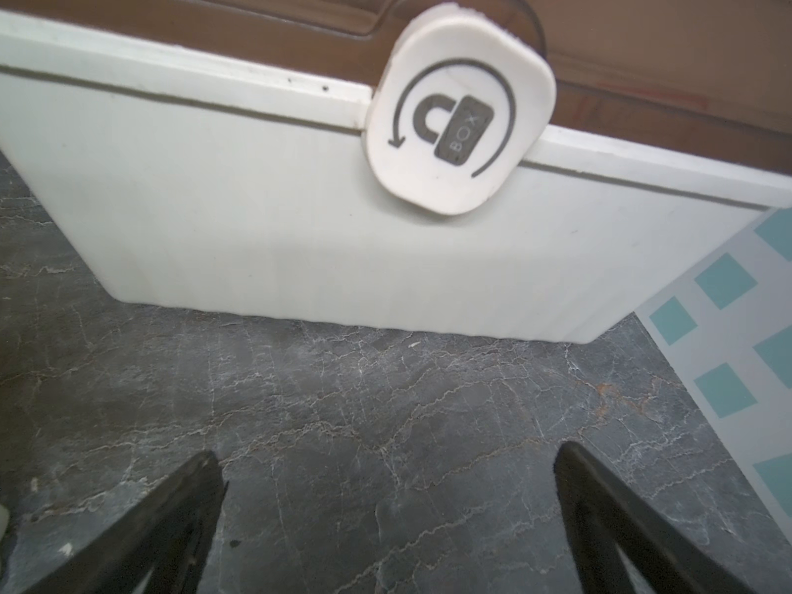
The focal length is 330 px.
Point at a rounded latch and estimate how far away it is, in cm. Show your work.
Pixel: (459, 113)
Edges: (385, 69), (520, 160)
Span in the image = sqrt((520 - 385)^2 + (160 - 69)^2) = 163 px
True span ≈ 5.2 cm
Depth = focal length * true span / span in the image = 330 * 5.2 / 163 = 10.5 cm
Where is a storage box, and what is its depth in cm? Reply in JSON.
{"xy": [273, 230], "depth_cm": 14.6}
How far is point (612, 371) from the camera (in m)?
0.232
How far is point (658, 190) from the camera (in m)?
0.139
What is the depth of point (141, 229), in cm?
14.4
